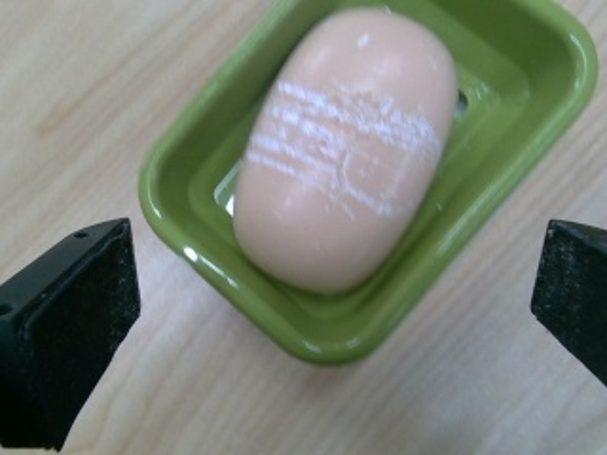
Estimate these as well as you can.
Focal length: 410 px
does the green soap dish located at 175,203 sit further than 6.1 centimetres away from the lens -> yes
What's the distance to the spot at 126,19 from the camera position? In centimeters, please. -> ~16.5 centimetres
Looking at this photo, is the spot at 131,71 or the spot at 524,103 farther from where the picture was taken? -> the spot at 131,71
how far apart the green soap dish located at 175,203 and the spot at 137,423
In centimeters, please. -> ~8.9 centimetres
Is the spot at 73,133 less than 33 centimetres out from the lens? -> yes
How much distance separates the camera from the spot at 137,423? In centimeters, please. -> ~15.6 centimetres
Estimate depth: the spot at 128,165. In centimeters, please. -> ~16.1 centimetres
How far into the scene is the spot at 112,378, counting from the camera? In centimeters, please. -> ~15.7 centimetres
